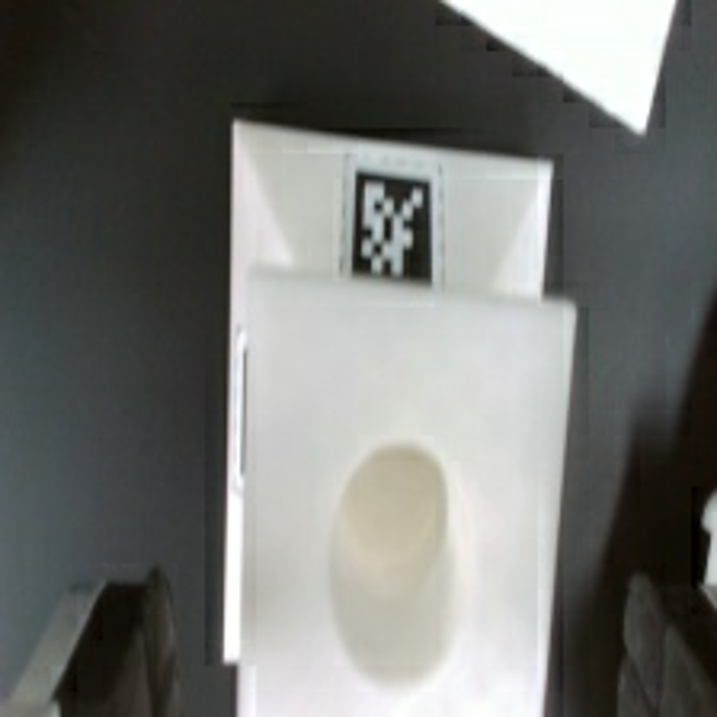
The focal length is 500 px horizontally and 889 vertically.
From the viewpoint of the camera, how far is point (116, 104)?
14.3 centimetres

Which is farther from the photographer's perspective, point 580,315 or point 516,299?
point 580,315

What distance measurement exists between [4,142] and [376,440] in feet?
0.406

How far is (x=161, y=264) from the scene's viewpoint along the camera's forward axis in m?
0.147

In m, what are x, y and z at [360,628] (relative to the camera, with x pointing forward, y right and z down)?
(0.097, -0.001, 0.030)

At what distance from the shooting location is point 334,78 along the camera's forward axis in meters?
0.144

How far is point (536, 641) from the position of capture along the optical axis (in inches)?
3.61

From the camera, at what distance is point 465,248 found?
0.444 ft

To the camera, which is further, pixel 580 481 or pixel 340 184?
pixel 580 481

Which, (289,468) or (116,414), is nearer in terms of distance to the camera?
(289,468)

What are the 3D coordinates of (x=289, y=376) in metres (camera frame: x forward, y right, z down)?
(0.086, -0.013, 0.002)

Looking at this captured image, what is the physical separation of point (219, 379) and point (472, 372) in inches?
3.51

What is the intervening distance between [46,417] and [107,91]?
5.7 cm

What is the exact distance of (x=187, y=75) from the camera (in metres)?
0.142

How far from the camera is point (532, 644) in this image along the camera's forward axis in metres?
0.092

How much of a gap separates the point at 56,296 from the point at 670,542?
0.192 meters

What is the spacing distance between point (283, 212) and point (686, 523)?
0.449ft

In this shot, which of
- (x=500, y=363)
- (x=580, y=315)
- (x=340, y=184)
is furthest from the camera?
(x=580, y=315)

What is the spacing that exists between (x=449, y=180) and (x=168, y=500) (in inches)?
3.91

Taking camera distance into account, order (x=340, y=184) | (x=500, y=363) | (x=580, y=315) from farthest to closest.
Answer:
1. (x=580, y=315)
2. (x=340, y=184)
3. (x=500, y=363)

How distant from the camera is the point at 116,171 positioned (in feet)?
0.474

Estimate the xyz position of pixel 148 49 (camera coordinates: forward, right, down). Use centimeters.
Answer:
(14.1, -6.0, -4.8)

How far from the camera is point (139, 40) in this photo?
0.141 metres
